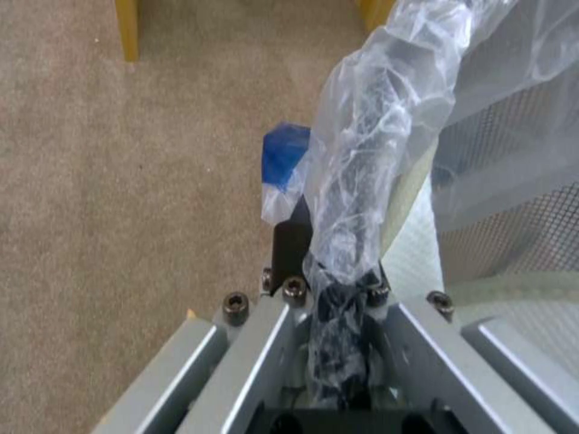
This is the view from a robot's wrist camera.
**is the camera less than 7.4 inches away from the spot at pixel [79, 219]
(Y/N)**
N.

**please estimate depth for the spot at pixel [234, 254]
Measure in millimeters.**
Around 500 millimeters.

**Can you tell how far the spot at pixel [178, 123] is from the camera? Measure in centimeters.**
Around 58.0 centimeters.

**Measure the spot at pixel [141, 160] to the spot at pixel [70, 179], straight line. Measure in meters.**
Around 0.110 meters.

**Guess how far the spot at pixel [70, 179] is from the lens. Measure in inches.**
Around 19.0 inches.

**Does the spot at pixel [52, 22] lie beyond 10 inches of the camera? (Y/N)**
Y.

